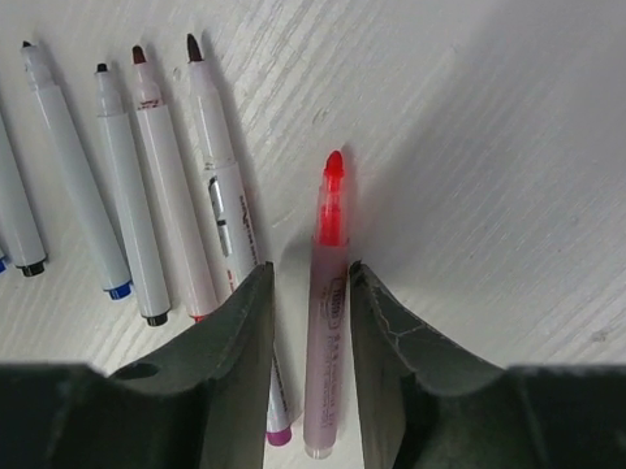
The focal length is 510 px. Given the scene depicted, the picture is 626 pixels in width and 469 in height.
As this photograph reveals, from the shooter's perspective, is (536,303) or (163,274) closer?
(536,303)

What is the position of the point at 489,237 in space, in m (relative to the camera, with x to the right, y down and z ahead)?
(0.048, 0.001, 0.138)

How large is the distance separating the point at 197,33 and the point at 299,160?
44mm

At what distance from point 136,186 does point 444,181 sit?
92 mm

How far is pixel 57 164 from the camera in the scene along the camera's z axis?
6.27 inches

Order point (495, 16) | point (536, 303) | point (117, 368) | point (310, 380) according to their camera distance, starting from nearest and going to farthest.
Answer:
point (495, 16)
point (536, 303)
point (310, 380)
point (117, 368)

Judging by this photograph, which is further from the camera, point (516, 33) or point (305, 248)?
point (305, 248)

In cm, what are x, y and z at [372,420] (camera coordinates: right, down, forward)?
(1.1, 3.3, 9.3)

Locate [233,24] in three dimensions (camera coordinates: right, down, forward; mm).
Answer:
(-21, -56, 132)

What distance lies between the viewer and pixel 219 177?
14.6 centimetres

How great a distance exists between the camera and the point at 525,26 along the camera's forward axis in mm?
115

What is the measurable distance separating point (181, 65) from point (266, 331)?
0.256 feet

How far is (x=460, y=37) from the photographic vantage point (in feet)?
0.392

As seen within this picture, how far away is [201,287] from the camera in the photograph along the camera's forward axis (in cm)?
16.5

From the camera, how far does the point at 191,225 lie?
158 millimetres

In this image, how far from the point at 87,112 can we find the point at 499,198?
0.123 metres

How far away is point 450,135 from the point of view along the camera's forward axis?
130 mm

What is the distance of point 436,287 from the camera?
5.82 inches

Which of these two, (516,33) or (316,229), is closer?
(516,33)

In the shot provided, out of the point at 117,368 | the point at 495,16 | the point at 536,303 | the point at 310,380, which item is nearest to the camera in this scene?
the point at 495,16

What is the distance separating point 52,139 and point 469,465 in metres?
0.151

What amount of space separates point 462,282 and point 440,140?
0.042 metres

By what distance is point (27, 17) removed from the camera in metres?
0.145
